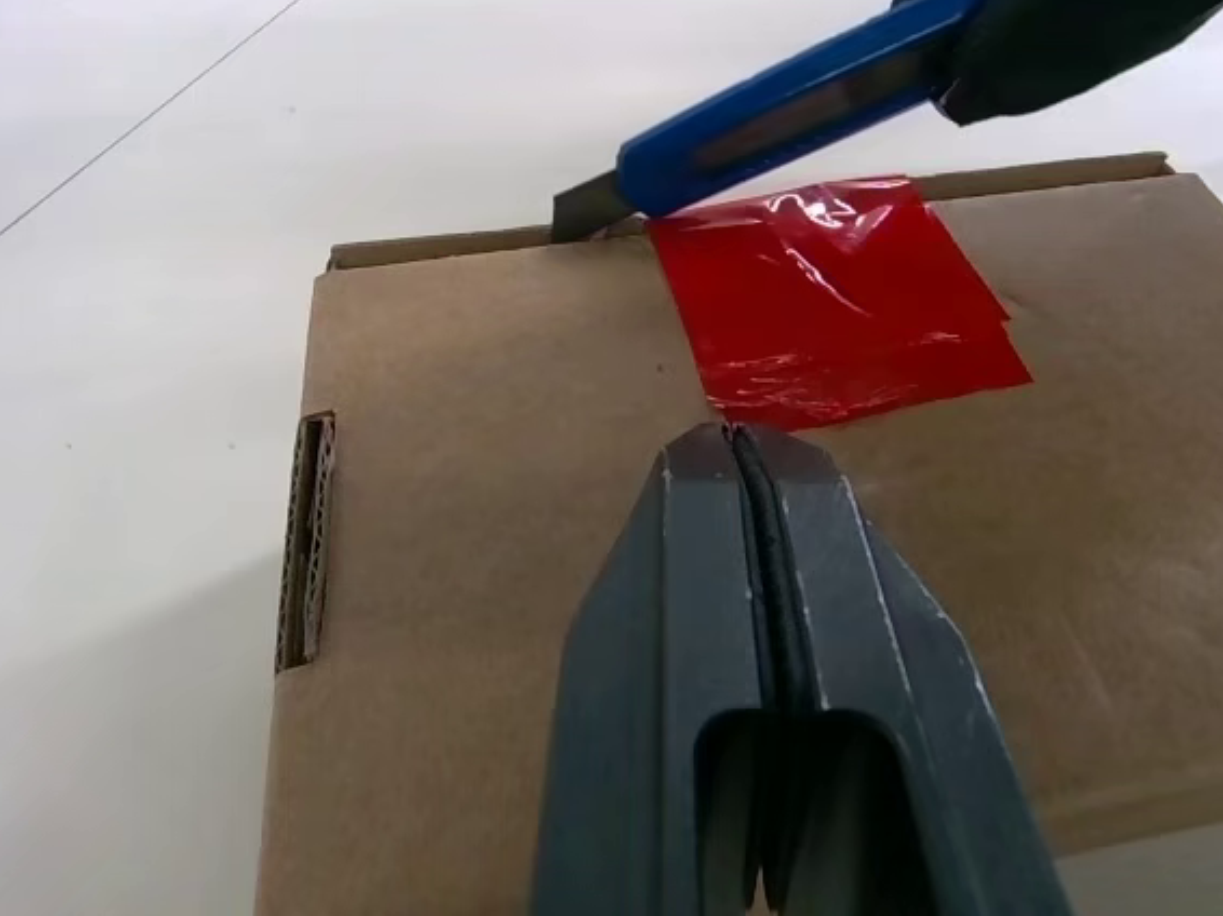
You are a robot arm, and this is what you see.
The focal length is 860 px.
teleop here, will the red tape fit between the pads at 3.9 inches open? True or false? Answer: true
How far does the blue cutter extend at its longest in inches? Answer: 2.6 inches
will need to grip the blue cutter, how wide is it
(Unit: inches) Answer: 0.5 inches
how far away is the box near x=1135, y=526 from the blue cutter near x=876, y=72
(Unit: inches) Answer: 2.8 inches
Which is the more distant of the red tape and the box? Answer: the red tape
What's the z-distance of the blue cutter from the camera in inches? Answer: 4.9 inches
